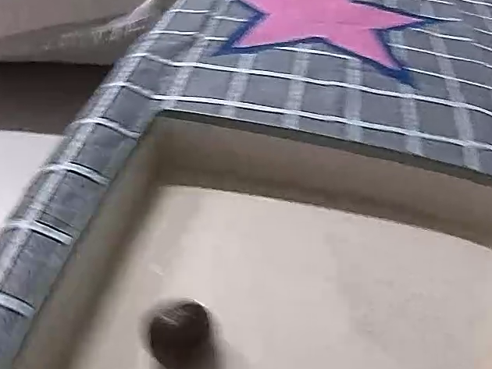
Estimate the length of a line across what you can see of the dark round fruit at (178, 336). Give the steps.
Physical size ≈ 2.3 cm
Opposite edges: (147, 336), (211, 336)
Apparent size = 211 - 147 = 64 px
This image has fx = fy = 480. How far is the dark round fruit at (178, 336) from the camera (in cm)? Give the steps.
Distance = focal length × physical size / apparent size = 480 × 2.3 / 64 = 17.2 cm
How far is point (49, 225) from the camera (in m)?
0.226
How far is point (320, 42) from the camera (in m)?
0.354
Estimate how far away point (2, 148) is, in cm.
111.3
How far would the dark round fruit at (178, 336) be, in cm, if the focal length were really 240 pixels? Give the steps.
Distance = focal length × physical size / apparent size = 240 × 2.3 / 64 = 8.6 cm
